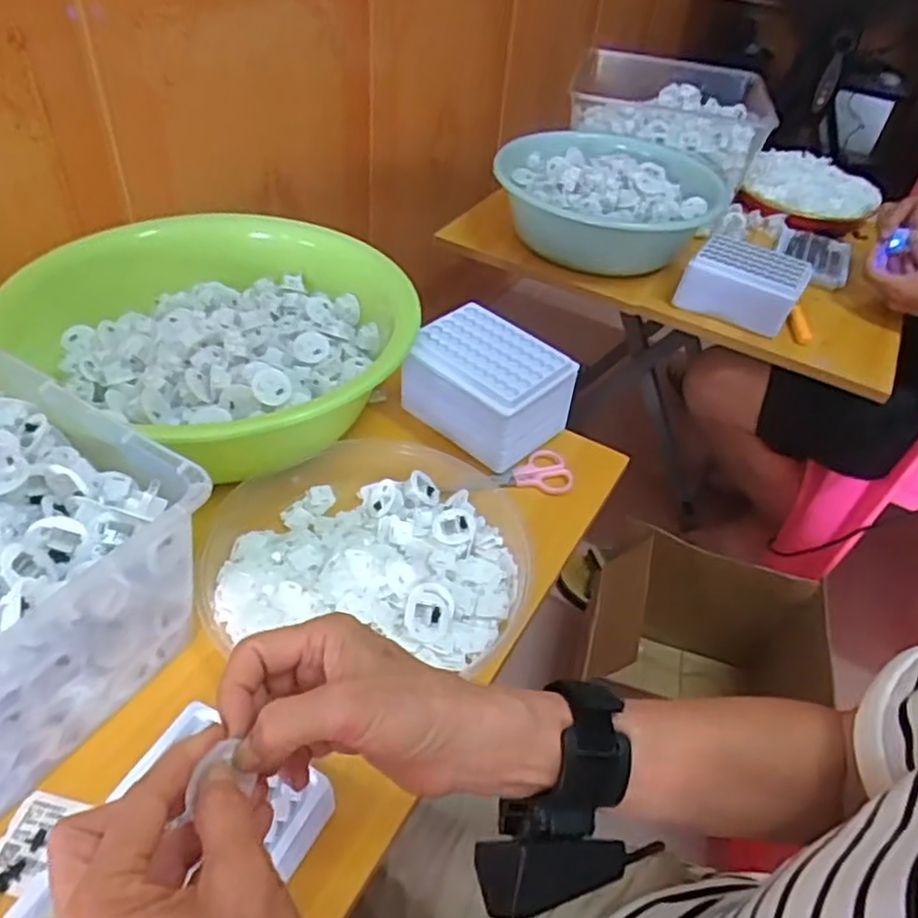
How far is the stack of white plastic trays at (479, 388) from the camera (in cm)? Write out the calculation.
Endpoints: (418, 333), (560, 432)
Actual size ≈ 15.6 cm
Apparent size = sqrt((560 - 418)^2 + (432 - 333)^2) = 173 px
Focal length ≈ 690 px
Distance = focal length * actual size / apparent size = 690 * 15.6 / 173 = 62.2 cm
